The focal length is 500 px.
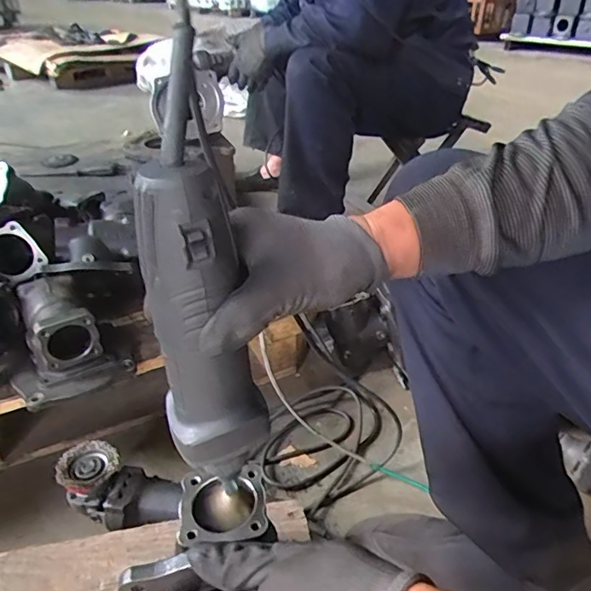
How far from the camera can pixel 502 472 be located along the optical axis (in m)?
0.514

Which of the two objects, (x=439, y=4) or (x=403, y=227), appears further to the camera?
(x=439, y=4)

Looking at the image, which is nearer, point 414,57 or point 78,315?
point 78,315

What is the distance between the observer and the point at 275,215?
1.098ft

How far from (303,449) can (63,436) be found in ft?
1.176

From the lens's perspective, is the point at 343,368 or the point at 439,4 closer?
the point at 343,368

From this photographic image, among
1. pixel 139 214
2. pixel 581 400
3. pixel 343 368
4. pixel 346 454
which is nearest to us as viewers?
pixel 139 214

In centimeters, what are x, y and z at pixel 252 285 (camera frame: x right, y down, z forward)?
(-2.6, -0.6, 30.2)

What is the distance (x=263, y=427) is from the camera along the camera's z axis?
360 mm

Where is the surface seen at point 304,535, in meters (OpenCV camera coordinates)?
(0.010, 0.250, 0.526)

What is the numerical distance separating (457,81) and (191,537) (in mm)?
1110

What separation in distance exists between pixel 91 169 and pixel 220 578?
3.957ft

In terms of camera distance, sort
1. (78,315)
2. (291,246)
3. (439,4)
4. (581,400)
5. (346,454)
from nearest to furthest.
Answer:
1. (291,246)
2. (581,400)
3. (78,315)
4. (346,454)
5. (439,4)

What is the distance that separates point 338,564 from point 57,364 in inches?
19.06

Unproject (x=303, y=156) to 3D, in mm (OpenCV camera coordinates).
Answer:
(16, -288, 1026)

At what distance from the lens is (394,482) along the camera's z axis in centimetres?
70.8

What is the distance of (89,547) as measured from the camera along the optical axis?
512 millimetres

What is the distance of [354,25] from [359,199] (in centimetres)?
61.3

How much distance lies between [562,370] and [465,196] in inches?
6.66

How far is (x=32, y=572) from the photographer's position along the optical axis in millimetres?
490

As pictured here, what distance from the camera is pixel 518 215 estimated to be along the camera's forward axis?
0.336 metres

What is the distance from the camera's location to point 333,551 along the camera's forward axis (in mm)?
314

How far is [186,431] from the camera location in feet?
1.120
